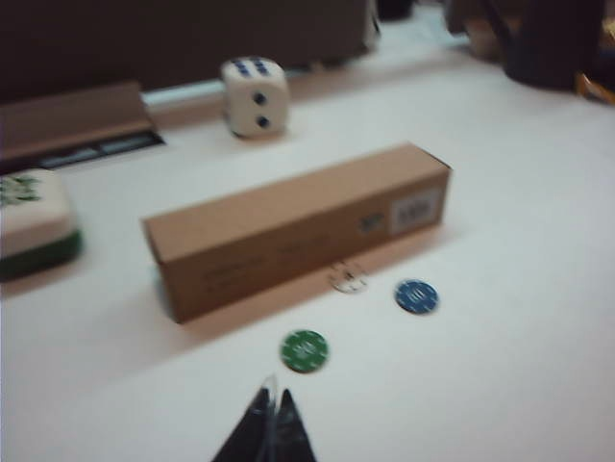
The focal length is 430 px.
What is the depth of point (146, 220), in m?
0.364
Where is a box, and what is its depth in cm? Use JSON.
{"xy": [225, 249], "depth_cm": 34.6}
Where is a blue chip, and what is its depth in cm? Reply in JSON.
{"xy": [415, 295], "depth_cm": 38.8}
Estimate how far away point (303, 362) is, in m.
0.335
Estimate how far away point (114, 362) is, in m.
0.336
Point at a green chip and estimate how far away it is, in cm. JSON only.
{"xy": [304, 350], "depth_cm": 34.3}
